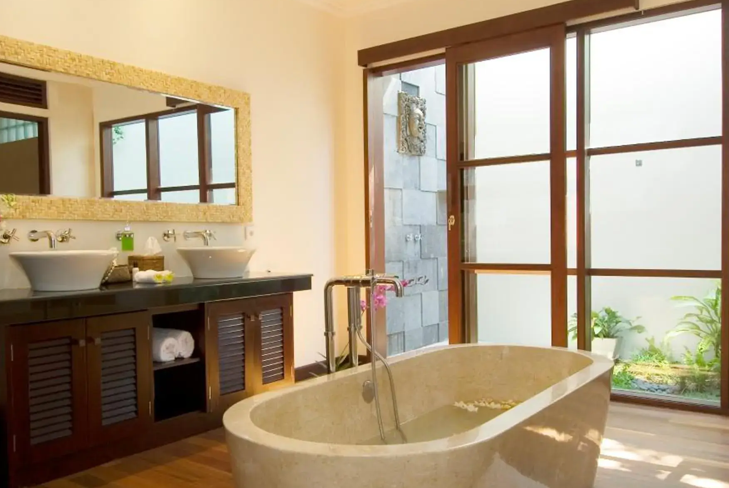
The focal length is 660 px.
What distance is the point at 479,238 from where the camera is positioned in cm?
474

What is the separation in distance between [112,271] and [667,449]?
2823 mm

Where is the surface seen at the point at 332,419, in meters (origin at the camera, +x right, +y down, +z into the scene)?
(-0.12, 0.63, 2.35)

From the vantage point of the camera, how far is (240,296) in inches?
143

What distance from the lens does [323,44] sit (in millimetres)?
5138

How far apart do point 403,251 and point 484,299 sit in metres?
1.02

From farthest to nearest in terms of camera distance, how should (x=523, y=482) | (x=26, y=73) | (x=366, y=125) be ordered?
1. (x=366, y=125)
2. (x=26, y=73)
3. (x=523, y=482)

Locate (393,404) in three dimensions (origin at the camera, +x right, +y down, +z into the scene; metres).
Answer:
(0.12, 0.67, 2.75)

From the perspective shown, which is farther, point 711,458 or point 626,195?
point 626,195

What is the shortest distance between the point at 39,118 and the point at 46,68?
0.25m

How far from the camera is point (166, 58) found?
12.7 ft

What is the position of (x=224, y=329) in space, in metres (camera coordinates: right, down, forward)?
(-0.77, 0.47, 3.58)

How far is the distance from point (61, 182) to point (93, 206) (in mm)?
205

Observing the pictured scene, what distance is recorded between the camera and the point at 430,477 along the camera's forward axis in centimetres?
157

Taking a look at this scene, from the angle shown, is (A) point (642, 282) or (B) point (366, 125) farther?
(B) point (366, 125)

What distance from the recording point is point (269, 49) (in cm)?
463

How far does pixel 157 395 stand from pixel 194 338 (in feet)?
1.32

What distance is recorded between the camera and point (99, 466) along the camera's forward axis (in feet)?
9.73

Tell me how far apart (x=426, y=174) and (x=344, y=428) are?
3.78m

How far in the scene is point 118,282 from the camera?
10.7ft

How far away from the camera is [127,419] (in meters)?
3.06

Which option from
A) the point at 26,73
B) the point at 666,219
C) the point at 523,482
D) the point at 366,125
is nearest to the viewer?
the point at 523,482

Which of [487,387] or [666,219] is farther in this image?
[666,219]
